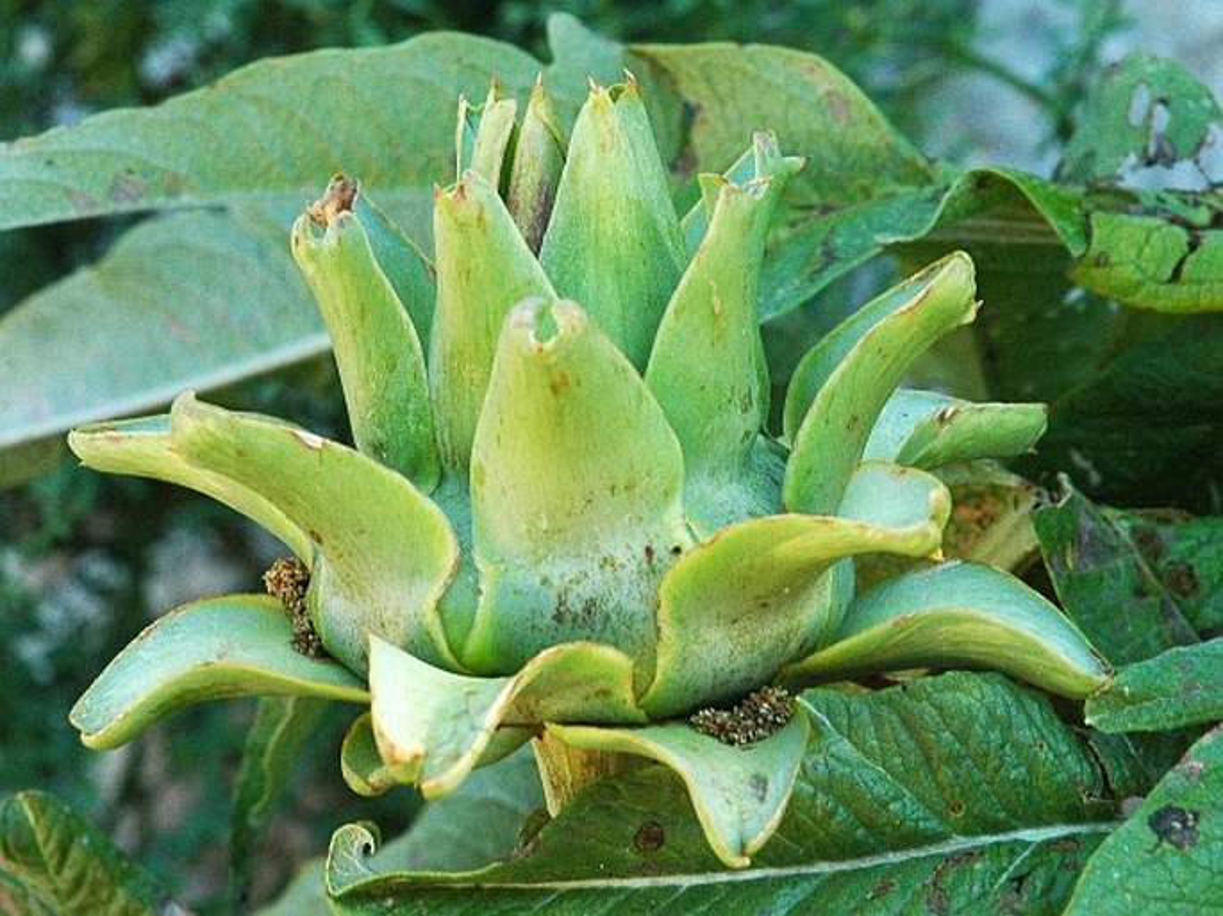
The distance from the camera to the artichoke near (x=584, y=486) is 32.1 cm.
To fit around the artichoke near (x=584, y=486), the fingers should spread 11.0 cm.
